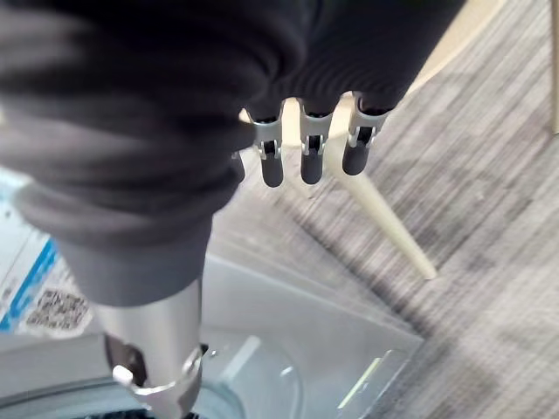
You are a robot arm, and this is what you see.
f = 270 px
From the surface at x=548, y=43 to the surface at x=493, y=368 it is 667 millimetres.
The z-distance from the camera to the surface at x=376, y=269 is 617 millimetres.
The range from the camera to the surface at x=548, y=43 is 562 millimetres.
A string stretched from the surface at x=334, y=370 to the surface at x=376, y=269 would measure 319 millimetres.
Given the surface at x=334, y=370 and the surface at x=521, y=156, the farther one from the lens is the surface at x=521, y=156.
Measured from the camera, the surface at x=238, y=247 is 245 millimetres away.
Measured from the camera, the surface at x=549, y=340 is 399 millimetres away.
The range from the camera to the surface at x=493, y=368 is 429 millimetres.
